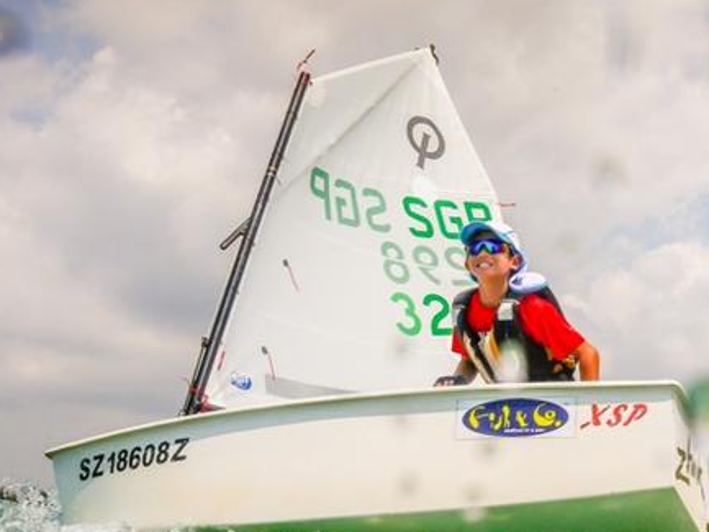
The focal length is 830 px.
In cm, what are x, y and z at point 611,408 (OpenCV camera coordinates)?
(154, 85, 486)

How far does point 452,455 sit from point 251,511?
4.88 feet

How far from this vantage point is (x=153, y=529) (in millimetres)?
6005

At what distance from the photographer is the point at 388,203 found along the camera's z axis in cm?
995

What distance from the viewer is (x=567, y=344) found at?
577 cm

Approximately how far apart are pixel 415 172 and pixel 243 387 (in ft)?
11.2

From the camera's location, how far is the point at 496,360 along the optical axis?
20.6ft

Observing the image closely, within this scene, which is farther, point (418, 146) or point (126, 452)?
point (418, 146)

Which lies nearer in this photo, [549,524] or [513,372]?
[549,524]

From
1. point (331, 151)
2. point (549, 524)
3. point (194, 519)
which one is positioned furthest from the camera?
point (331, 151)

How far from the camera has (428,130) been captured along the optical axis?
10615mm

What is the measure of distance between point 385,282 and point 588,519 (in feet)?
16.4

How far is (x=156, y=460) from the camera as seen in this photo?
6.06 m

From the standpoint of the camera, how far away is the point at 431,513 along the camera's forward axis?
5.07 meters

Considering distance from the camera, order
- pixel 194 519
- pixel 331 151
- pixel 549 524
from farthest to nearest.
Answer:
pixel 331 151, pixel 194 519, pixel 549 524

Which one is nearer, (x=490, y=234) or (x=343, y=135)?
(x=490, y=234)

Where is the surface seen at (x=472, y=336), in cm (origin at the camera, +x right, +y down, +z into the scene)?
(94, 56, 657)

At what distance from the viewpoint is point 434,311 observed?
950 cm

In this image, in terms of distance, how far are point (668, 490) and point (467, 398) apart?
1297 mm

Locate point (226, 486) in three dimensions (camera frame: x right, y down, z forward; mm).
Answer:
(-867, 1509, 5731)

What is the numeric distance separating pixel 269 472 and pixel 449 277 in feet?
14.8

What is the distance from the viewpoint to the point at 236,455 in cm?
572

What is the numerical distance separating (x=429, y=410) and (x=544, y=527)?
99cm
